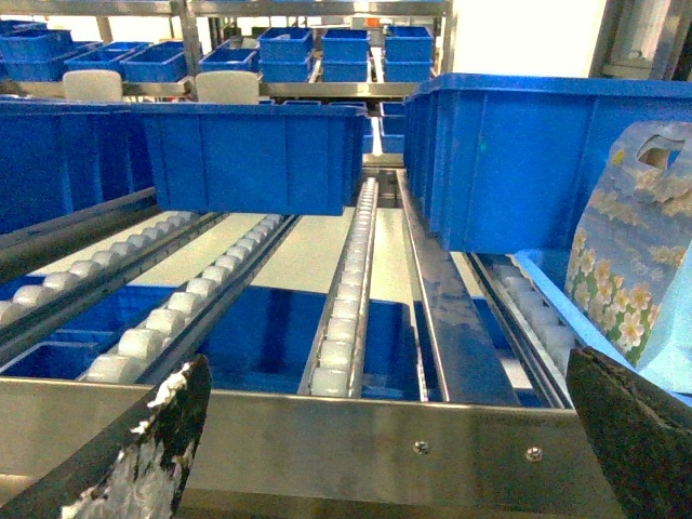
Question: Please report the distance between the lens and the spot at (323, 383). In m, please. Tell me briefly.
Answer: The spot at (323, 383) lies at roughly 0.292 m from the camera.

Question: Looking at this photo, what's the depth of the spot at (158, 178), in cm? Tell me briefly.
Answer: From the viewpoint of this photo, the spot at (158, 178) is 70.5 cm away.

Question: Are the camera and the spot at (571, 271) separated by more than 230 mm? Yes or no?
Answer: yes

